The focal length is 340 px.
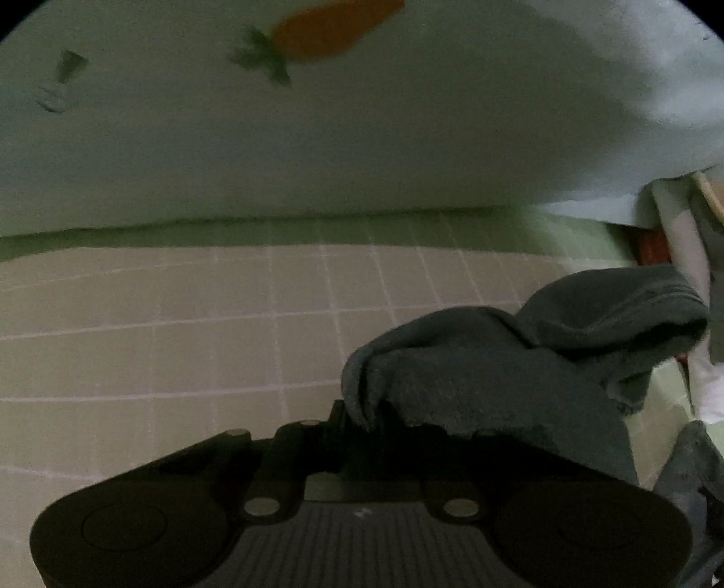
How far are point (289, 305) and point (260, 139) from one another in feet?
0.327

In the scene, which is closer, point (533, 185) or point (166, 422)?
point (166, 422)

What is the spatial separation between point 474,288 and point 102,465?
26.9 centimetres

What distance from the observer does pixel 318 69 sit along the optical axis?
116 mm

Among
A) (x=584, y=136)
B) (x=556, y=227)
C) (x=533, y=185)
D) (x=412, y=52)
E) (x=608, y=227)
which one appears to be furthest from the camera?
(x=608, y=227)

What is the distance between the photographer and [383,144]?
17.4 centimetres

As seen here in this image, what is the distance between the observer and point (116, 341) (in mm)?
165

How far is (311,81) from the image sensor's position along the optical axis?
0.123 meters

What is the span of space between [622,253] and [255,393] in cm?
48.0

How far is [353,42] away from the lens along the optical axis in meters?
0.103

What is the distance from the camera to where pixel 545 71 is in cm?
11.6

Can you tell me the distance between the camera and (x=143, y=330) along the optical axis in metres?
0.173

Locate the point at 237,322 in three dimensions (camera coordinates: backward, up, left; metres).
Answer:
(-0.190, 0.006, 0.073)

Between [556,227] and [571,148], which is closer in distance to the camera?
[571,148]

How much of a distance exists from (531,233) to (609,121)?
16.7 cm

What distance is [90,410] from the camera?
0.464ft

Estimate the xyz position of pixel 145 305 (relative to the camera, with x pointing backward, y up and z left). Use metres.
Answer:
(-0.180, 0.018, 0.134)
